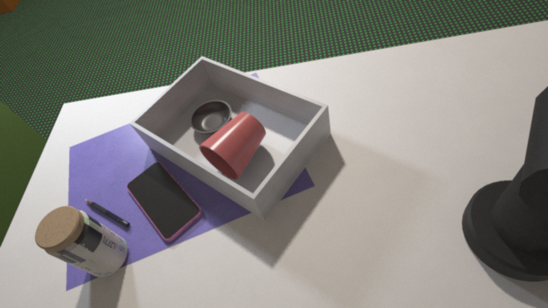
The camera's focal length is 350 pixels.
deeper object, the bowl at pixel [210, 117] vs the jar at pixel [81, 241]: The bowl
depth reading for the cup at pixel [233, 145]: 554 millimetres
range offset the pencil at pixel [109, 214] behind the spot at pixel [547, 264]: 197 millimetres
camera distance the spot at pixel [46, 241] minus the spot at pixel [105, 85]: -1473 millimetres
